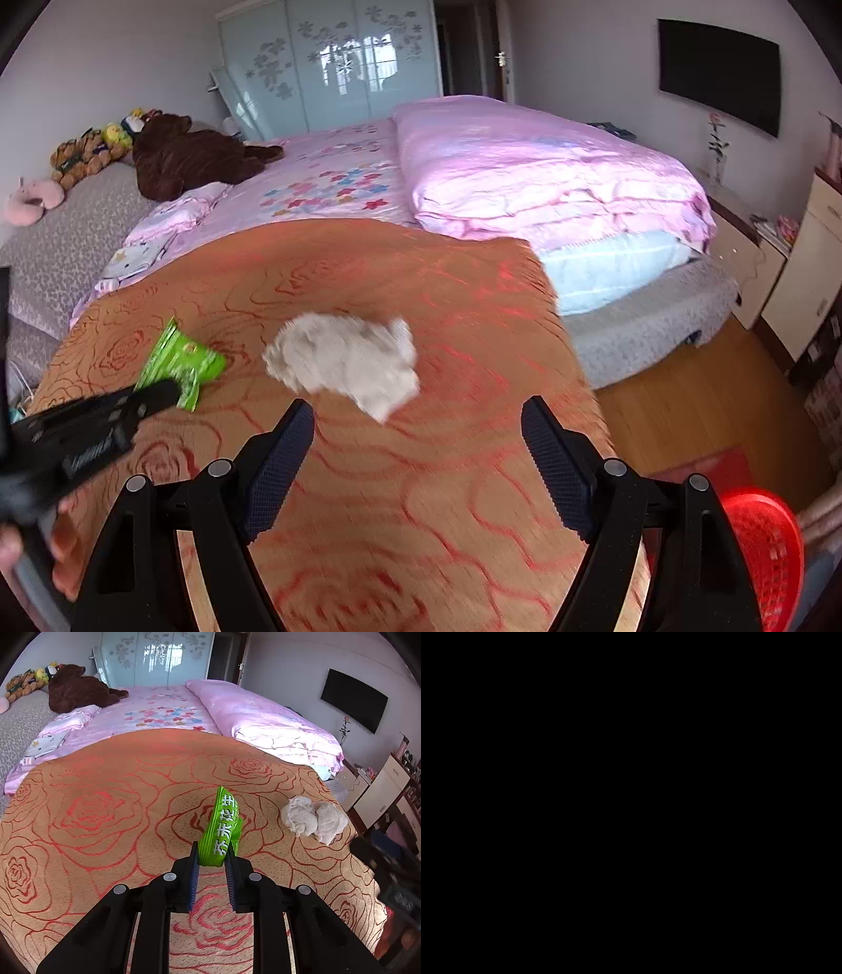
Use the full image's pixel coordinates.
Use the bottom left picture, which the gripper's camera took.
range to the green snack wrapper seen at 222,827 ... 0.106 m
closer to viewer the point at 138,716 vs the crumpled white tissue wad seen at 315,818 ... the crumpled white tissue wad seen at 315,818
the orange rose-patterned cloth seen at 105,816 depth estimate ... 0.143 m
